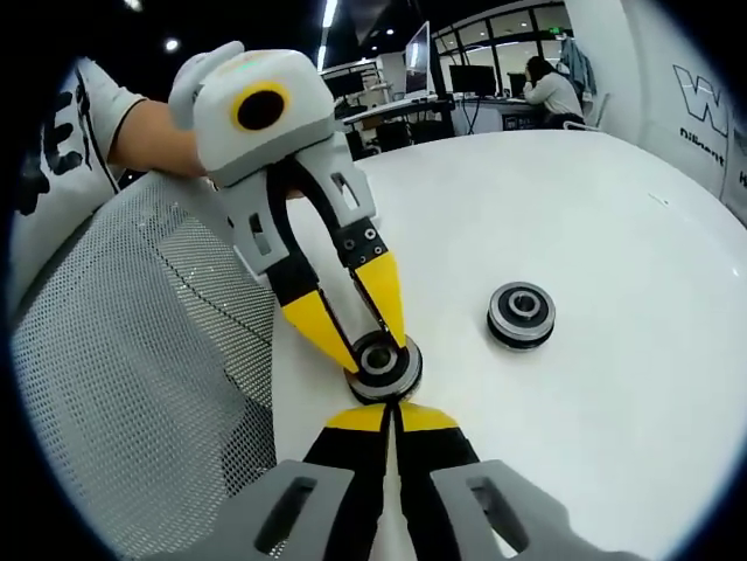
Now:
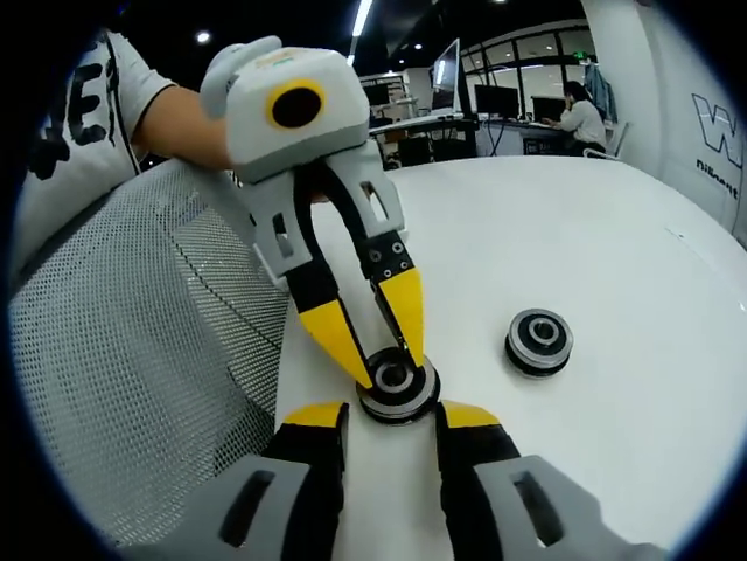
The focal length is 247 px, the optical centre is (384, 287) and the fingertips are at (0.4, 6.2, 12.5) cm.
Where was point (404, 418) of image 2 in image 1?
[392, 398]
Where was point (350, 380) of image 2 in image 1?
[338, 367]
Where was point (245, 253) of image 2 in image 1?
[230, 255]
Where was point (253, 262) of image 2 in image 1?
[238, 263]
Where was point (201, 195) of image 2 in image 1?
[181, 205]
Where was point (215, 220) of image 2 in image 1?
[197, 227]
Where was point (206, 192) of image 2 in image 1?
[185, 201]
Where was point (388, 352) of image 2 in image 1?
[371, 336]
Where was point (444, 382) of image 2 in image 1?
[425, 362]
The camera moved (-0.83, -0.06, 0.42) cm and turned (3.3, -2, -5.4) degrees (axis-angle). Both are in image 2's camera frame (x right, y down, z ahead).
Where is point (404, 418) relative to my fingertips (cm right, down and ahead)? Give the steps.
Same point in image 1: (392, 398)
Lens distortion: too large to triangulate
Estimated depth ~ 10.9 cm
Right of the camera ~ 1.0 cm
Down from the camera ~ 6.4 cm
From the fingertips = (right, down, depth) - fingertips = (1.0, 6.4, 10.9) - (0.4, 6.2, 12.5) = (0.6, 0.2, -1.6) cm
If I closed now, would that point be between the fingertips? yes
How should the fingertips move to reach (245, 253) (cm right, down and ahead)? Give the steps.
Same point in image 1: (230, 255)
Lens distortion: too large to triangulate
Estimated depth ~ 23.5 cm
Right of the camera ~ -15.0 cm
Down from the camera ~ -3.7 cm
From the fingertips = (right, down, depth) - fingertips = (-15.0, -3.7, 23.5) - (0.4, 6.2, 12.5) = (-15.4, -9.9, 11.0) cm
If I closed now, would that point be between the fingertips? no
